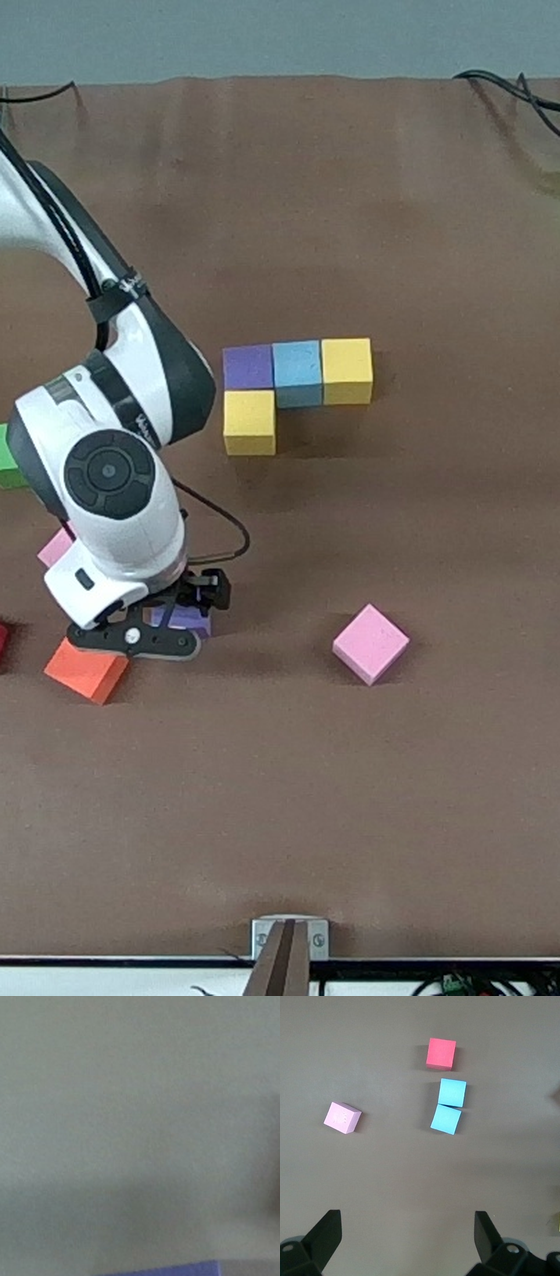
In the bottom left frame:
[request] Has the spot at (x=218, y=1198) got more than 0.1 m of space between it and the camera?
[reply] yes
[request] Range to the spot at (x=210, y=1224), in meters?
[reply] 0.209 m
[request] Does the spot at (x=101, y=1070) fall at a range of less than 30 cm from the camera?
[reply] yes
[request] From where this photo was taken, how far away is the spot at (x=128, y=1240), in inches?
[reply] 8.4 in
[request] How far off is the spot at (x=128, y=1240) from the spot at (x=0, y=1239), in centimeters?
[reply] 5.9 cm
